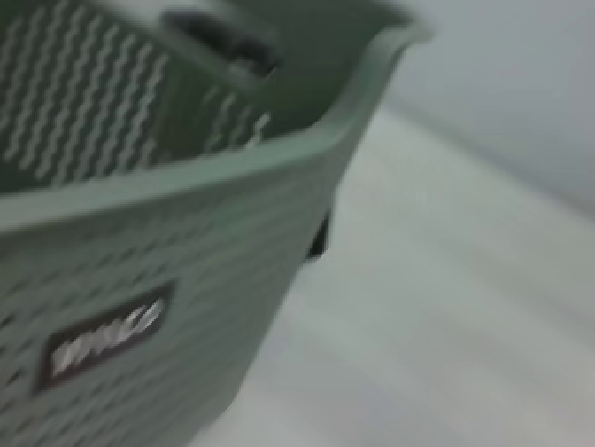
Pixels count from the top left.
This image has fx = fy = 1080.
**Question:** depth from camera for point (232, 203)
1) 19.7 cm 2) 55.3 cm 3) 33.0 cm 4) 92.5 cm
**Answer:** 3) 33.0 cm

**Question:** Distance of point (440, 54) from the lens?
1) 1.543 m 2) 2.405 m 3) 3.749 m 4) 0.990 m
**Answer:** 4) 0.990 m

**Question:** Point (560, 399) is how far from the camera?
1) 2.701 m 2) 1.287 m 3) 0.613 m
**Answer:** 3) 0.613 m

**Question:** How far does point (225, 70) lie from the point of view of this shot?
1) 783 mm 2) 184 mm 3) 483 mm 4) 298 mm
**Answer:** 3) 483 mm

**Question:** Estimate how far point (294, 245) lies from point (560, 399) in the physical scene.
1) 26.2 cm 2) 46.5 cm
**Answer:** 1) 26.2 cm

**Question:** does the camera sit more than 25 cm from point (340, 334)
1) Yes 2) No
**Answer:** 1) Yes

